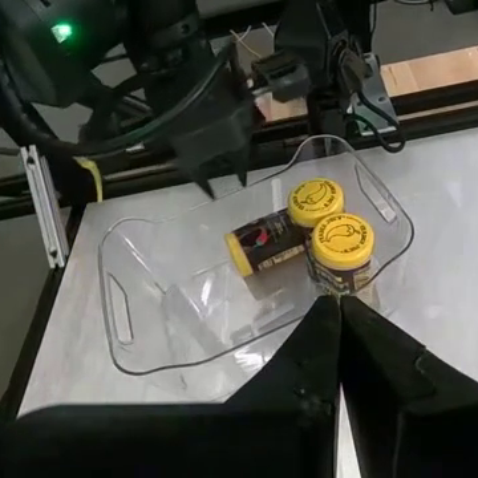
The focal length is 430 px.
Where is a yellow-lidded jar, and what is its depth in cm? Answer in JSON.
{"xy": [341, 237], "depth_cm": 34.2}
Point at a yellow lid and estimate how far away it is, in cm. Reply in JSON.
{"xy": [315, 199], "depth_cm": 37.4}
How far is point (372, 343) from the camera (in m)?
0.08
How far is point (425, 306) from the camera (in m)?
0.41
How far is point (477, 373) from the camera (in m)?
0.36
